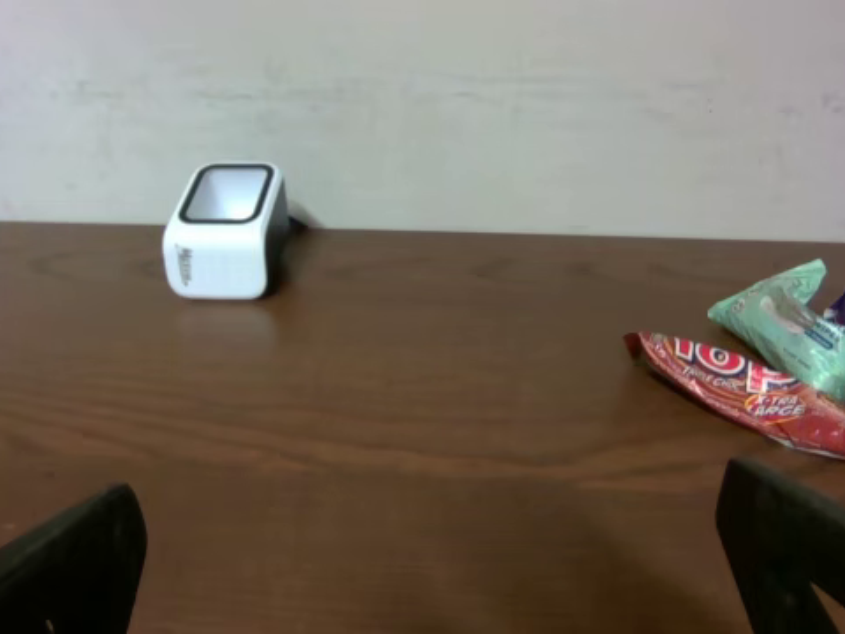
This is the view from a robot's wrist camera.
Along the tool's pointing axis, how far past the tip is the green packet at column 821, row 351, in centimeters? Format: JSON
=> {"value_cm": 25.1}
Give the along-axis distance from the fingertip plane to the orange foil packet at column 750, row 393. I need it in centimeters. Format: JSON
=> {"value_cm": 23.2}
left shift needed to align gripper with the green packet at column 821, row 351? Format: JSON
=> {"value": false}
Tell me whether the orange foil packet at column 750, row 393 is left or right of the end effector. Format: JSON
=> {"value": "right"}
